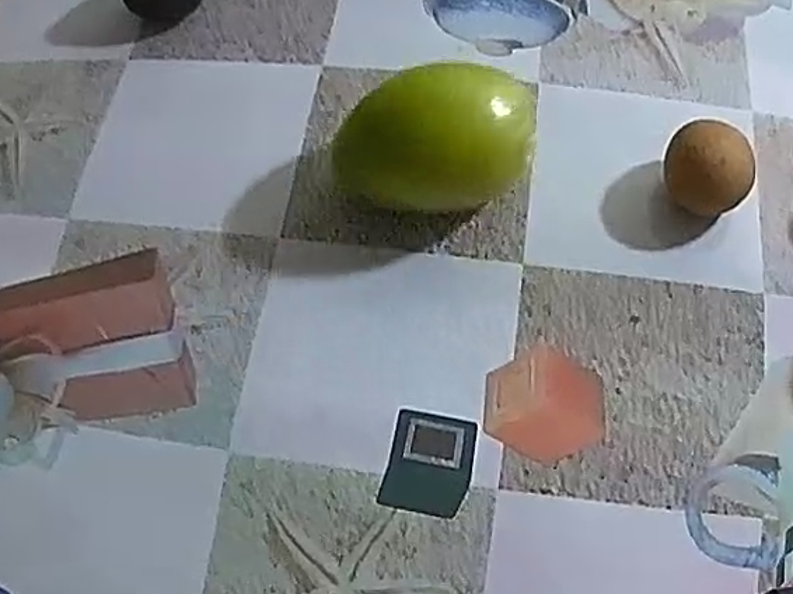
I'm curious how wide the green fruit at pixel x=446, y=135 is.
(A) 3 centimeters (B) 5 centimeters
(B) 5 centimeters
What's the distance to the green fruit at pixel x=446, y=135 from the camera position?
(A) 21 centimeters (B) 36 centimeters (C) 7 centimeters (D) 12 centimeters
(A) 21 centimeters
